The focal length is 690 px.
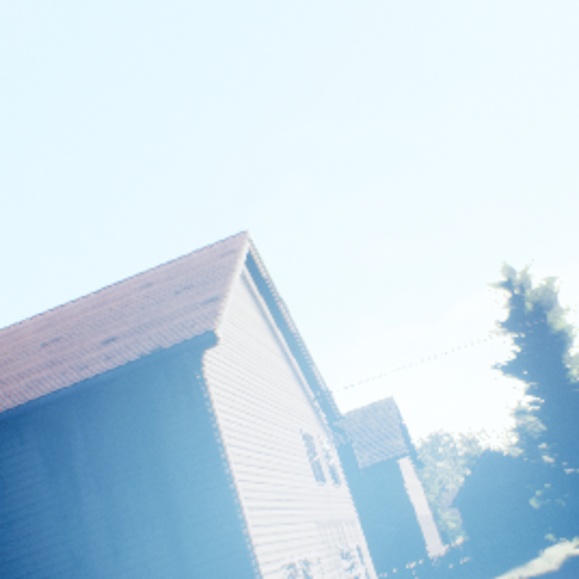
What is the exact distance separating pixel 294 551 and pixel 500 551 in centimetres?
2318

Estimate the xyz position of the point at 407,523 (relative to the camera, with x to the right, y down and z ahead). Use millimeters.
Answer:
(6654, 13303, 36846)

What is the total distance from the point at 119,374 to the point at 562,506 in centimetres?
2308

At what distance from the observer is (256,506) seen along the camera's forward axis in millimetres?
12221

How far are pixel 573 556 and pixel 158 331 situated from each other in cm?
2575

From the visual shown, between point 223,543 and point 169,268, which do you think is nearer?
point 223,543

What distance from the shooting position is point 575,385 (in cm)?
2988

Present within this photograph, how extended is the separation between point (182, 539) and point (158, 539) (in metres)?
0.44

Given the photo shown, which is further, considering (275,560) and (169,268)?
(169,268)

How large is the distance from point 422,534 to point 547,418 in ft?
32.7

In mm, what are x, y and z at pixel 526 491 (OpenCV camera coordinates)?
(13018, 11201, 35603)

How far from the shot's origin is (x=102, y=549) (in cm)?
1204

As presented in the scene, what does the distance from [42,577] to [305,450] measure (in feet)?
24.0

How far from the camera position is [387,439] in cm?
3987

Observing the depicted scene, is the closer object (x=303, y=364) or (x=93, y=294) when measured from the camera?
(x=93, y=294)

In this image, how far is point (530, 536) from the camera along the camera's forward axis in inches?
1347

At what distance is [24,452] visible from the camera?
13.1 m

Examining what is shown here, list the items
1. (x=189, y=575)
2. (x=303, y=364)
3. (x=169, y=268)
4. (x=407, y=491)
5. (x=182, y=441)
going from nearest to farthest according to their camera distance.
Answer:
(x=189, y=575), (x=182, y=441), (x=169, y=268), (x=303, y=364), (x=407, y=491)

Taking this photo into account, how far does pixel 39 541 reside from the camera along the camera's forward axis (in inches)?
489

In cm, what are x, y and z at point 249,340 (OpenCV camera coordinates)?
(-88, 133, 1660)

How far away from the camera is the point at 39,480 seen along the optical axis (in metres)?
12.8

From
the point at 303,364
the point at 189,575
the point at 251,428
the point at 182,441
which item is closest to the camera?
the point at 189,575

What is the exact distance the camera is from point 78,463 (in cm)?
1268
